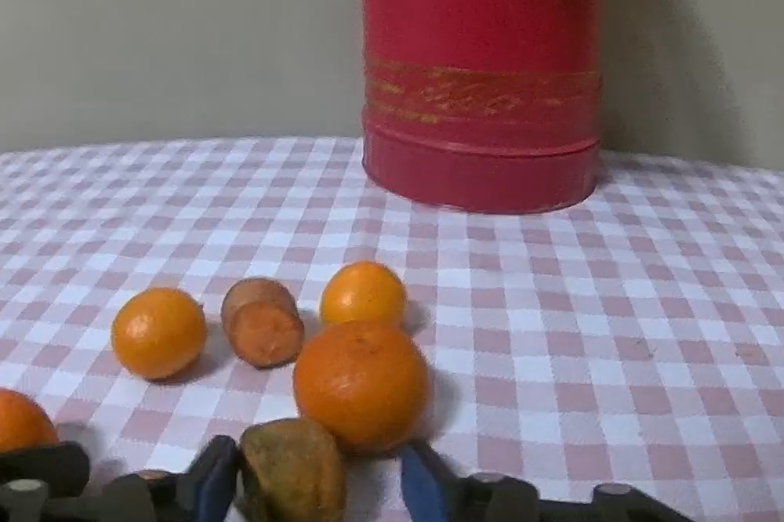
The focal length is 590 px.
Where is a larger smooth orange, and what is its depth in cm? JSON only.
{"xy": [361, 378], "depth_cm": 16.3}
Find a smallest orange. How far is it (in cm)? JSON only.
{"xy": [364, 289], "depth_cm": 21.1}
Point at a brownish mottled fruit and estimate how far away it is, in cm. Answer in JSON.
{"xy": [291, 498], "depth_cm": 13.1}
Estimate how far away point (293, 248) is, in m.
0.289
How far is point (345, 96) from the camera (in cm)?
44.2
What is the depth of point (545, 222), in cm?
29.8
